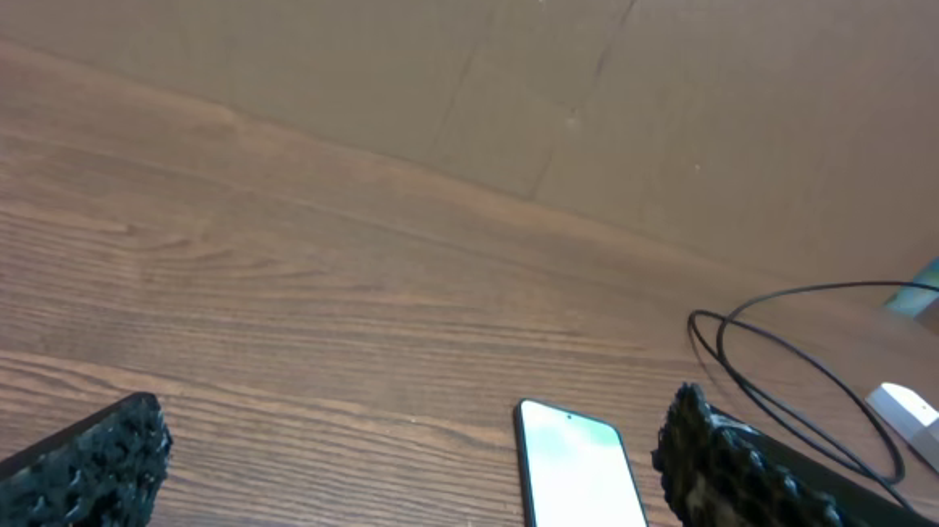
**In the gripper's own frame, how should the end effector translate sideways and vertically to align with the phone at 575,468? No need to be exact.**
right by 9 centimeters, down by 19 centimeters

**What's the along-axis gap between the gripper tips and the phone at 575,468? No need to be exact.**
15 centimeters

